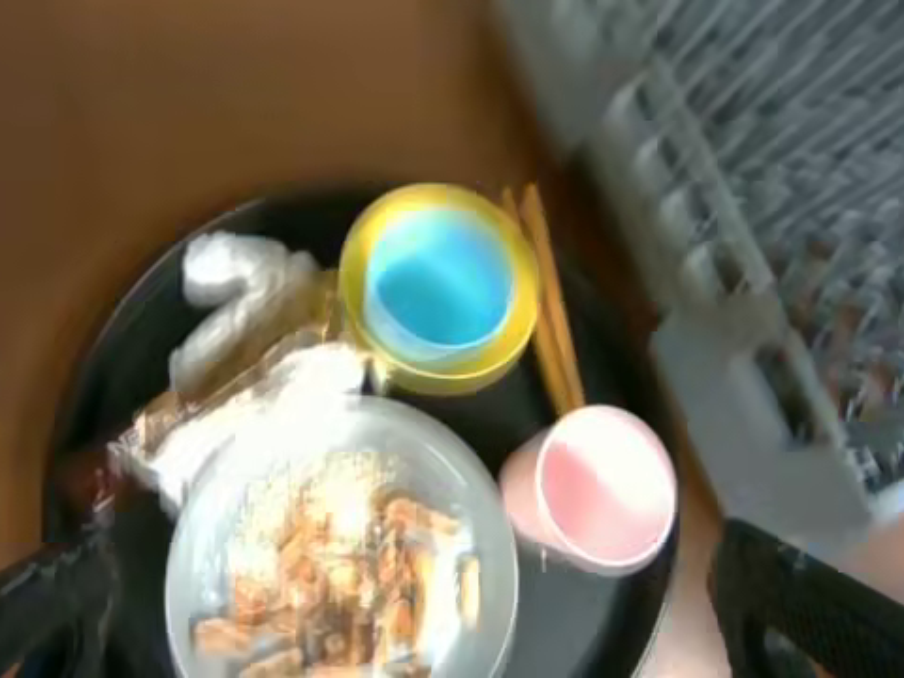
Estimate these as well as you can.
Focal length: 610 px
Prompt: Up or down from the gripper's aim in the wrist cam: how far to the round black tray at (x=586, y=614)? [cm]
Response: Down 23.8 centimetres.

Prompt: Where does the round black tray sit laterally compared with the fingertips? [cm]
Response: Right 10.2 centimetres.

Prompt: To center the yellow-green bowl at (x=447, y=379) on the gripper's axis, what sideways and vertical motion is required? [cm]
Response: Right 1.6 centimetres / down 9.4 centimetres.

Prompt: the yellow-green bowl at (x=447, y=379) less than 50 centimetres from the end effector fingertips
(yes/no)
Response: Yes.

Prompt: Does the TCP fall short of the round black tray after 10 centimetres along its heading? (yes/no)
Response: Yes.

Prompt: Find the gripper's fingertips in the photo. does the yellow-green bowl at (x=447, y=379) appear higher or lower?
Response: Higher.

